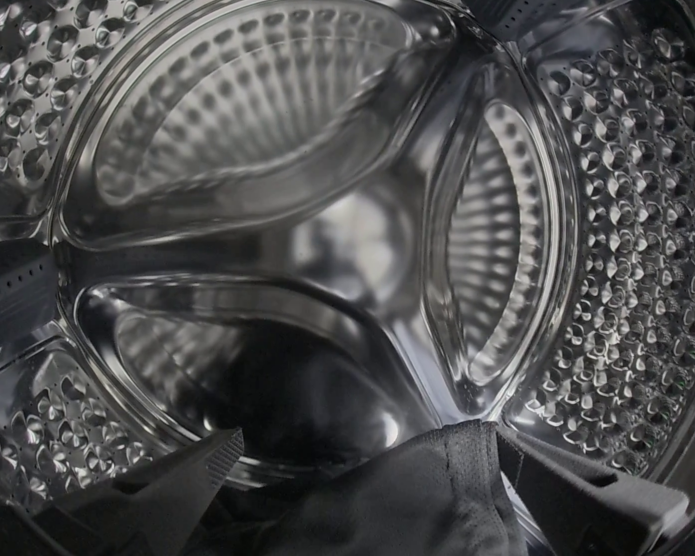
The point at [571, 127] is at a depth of 174 mm.
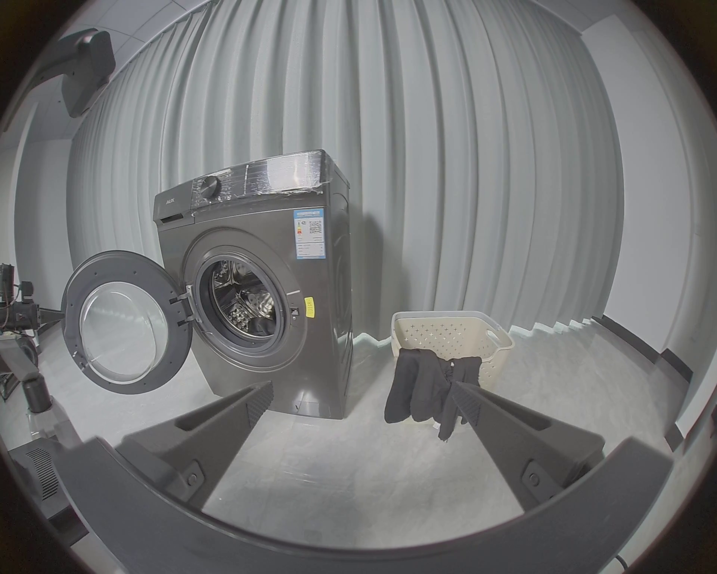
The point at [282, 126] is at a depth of 807 mm.
